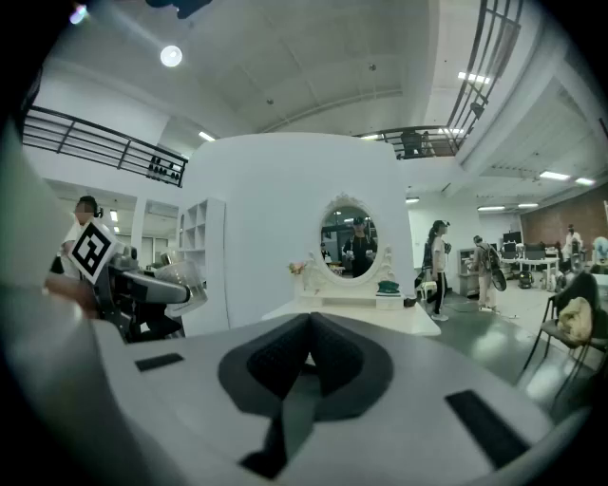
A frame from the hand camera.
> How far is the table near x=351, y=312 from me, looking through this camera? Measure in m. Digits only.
0.85
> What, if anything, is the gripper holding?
The gripper does not appear to be holding anything.
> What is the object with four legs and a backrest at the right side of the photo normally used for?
It is a chair, which is normally used for sitting.
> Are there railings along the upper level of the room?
Yes, there are.
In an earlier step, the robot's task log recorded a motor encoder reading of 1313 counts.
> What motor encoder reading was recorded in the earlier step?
The recorded motor encoder reading was 1313 counts.
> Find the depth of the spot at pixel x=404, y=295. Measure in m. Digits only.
0.79
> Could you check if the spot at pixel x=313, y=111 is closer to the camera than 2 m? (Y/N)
N
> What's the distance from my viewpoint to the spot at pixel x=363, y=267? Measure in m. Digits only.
1.06
